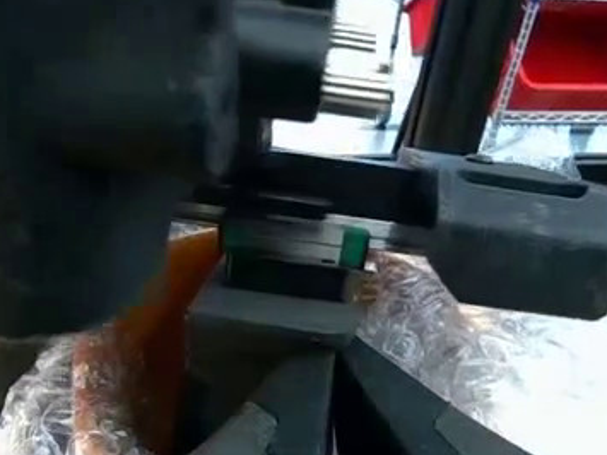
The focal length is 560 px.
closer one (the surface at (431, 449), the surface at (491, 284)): The surface at (431, 449).
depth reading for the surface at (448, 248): 9.7 cm.
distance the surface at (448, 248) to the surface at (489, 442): 3.9 cm.
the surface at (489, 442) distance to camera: 6.4 cm.
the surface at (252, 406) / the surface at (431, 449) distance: 2.4 cm.
